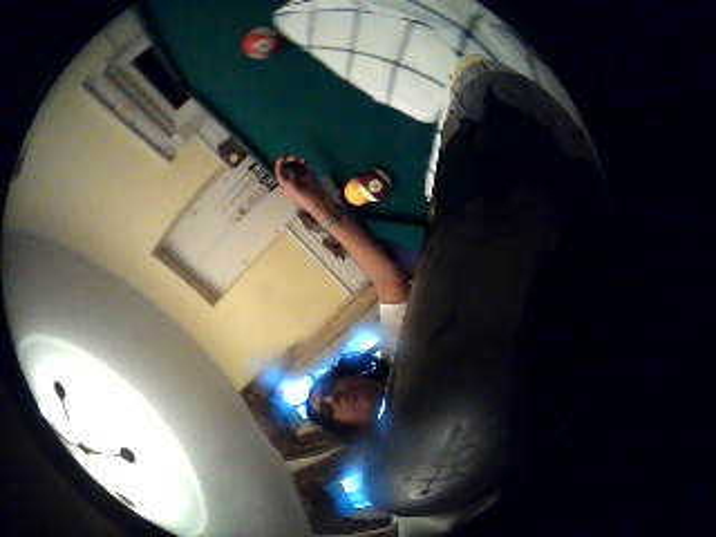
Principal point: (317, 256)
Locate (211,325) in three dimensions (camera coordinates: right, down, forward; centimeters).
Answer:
(-187.7, 122.5, 264.3)

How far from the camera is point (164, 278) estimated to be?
7.913ft

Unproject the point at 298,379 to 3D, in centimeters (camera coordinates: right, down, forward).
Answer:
(-28.3, 188.1, 229.1)

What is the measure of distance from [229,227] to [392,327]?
2836 mm

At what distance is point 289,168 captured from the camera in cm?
37.7

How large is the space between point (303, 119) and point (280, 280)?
2.58 meters

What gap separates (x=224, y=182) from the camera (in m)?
2.48

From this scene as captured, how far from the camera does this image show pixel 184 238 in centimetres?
249.4

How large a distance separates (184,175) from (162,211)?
667 mm

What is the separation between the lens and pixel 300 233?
276.6 cm

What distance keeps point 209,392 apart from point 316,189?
3.48 metres

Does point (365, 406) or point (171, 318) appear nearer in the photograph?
point (365, 406)

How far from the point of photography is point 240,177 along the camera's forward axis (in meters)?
2.52

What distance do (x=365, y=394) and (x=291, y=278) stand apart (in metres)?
2.38

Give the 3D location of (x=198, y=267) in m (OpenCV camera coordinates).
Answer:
(-2.073, 0.184, 2.636)

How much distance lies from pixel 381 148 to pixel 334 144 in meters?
0.12

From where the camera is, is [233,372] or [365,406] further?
[233,372]

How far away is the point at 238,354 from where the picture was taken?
8.640 ft

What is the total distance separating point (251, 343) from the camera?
8.705ft

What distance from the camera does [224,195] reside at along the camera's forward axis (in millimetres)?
2530
